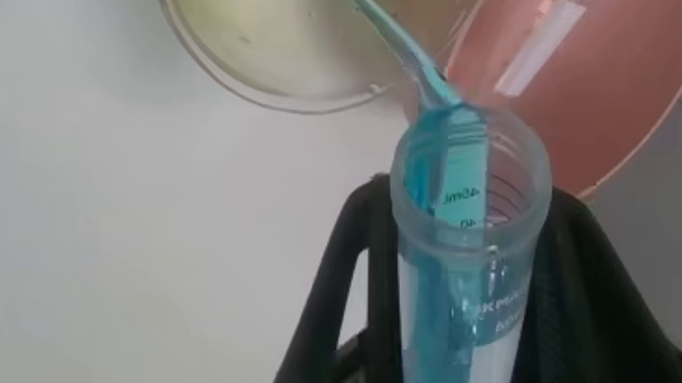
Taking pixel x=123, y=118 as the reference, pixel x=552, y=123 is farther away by 6.1 cm.
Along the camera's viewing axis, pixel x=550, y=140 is 30.5 cm out.
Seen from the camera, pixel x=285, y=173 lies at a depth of 29.9 cm.
